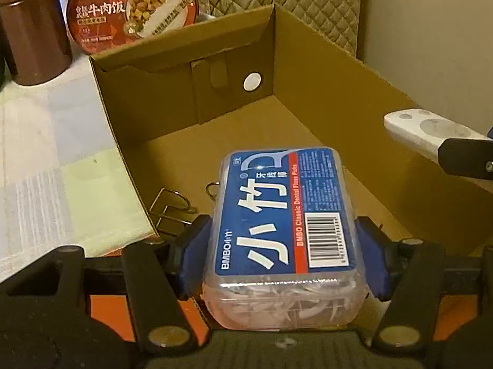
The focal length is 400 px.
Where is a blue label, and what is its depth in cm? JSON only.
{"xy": [287, 215], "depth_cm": 14.1}
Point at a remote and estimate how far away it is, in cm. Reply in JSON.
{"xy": [422, 127], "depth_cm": 21.9}
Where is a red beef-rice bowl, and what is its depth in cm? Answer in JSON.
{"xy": [134, 6], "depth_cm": 54.0}
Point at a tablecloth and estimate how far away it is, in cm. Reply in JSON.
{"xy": [5, 162], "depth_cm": 39.3}
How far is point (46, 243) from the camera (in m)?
0.32
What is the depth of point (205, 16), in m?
0.63
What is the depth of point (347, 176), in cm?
41.3
